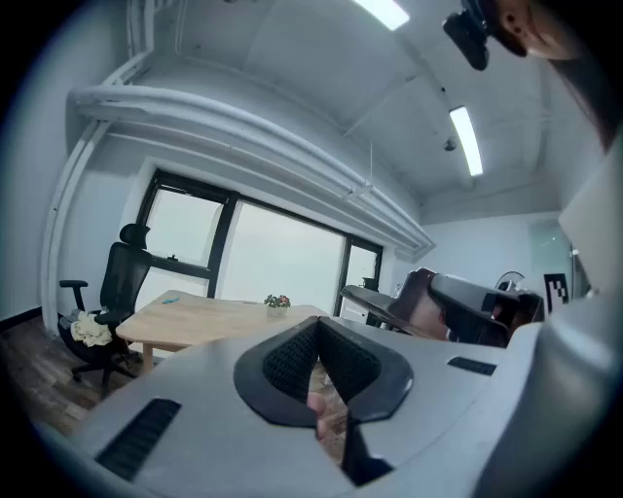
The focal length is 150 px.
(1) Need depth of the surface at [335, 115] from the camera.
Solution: 162.3 centimeters.
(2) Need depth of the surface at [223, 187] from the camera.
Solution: 133.9 centimeters.
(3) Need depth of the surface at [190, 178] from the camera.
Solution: 117.7 centimeters.
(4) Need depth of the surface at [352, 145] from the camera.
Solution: 188.6 centimeters.
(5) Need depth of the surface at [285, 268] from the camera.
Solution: 178.0 centimeters.
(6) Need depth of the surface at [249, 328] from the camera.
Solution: 74.0 centimeters.
